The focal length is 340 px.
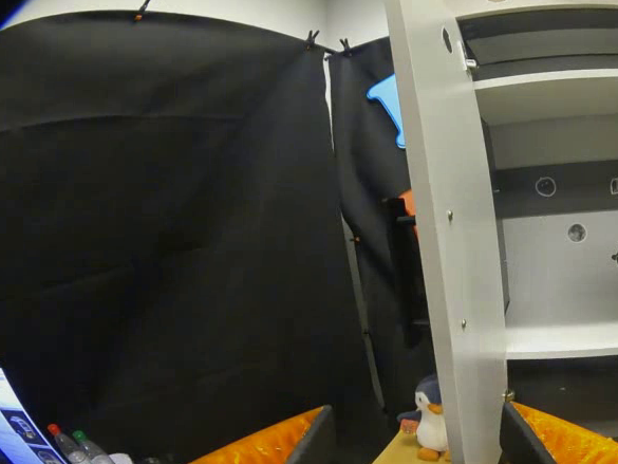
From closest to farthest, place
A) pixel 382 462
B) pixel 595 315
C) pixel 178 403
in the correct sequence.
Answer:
pixel 595 315 → pixel 382 462 → pixel 178 403

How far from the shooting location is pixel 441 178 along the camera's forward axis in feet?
0.724

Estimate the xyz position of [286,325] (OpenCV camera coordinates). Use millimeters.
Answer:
(-74, 293, 934)

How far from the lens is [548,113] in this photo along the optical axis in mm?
487

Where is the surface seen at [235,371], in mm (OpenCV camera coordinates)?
(-225, 403, 827)

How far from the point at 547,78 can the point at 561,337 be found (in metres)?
0.442

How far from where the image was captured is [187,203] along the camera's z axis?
0.819 metres

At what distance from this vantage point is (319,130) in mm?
1061

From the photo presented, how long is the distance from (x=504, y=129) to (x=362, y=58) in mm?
718

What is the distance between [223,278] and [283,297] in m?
0.191

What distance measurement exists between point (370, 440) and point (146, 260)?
1.027m

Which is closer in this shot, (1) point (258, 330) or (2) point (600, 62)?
(2) point (600, 62)

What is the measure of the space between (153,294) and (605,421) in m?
0.974

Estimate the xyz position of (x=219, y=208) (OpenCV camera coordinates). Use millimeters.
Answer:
(-239, -70, 867)

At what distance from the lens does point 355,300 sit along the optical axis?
3.554 ft

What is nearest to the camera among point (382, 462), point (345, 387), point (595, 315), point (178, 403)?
point (595, 315)

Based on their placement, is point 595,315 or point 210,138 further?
point 210,138

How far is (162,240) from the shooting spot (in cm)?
77.7

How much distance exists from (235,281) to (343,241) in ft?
1.289

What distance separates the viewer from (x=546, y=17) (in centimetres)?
35.4

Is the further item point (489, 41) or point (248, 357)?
point (248, 357)

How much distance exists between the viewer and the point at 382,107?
1.043m

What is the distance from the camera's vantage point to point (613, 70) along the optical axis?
265 millimetres
